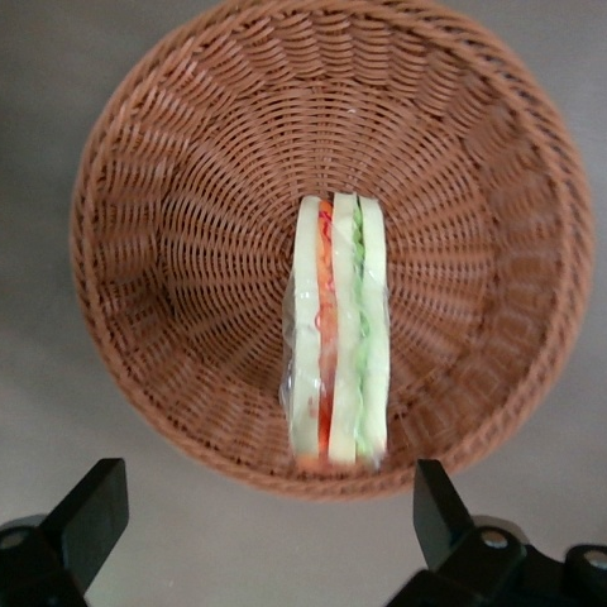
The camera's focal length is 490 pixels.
Q: What lateral offset separates the sandwich from the gripper's fingertips? A rough figure will do. Spell it out.
A: Right three centimetres
Q: State the distance between the gripper fingertips and the reddish-brown wicker basket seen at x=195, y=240. A rough figure will do. Spell it out.
A: Twenty centimetres
Q: How much does the wrist need to advance for the fingertips to be even with the sandwich? A rough figure will do. Spell it out.
A: Nine centimetres
